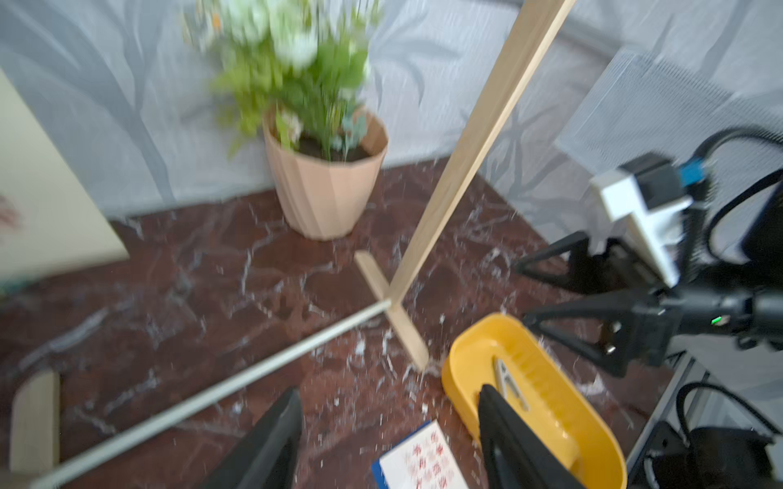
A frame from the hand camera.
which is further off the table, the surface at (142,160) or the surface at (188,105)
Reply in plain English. The surface at (188,105) is higher.
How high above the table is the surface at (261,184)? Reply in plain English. It's 0 mm up.
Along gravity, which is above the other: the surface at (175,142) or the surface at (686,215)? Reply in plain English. It's the surface at (686,215).
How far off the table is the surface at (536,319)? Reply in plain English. It's 247 mm up.
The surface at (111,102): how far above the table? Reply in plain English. Its height is 157 mm.
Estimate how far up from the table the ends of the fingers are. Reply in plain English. I'd estimate 323 mm.
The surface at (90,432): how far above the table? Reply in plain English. Its height is 0 mm.
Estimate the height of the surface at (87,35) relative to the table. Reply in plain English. Its height is 235 mm.
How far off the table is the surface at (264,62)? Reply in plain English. Its height is 286 mm.
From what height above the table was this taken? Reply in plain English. It's 425 mm up.
